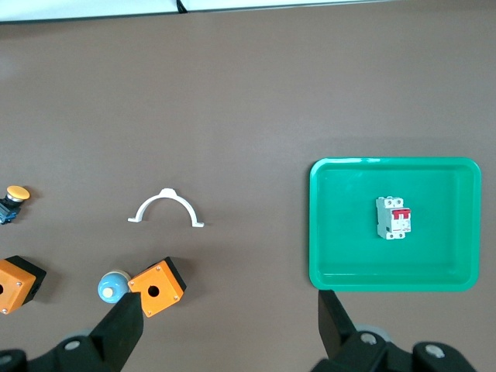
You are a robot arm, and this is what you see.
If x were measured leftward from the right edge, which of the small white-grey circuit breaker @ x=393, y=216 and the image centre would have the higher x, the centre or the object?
The centre.
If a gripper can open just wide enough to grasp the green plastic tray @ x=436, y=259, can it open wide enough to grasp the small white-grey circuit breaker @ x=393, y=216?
Yes.
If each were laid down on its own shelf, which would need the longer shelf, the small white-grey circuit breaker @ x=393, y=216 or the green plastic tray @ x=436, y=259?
The green plastic tray.
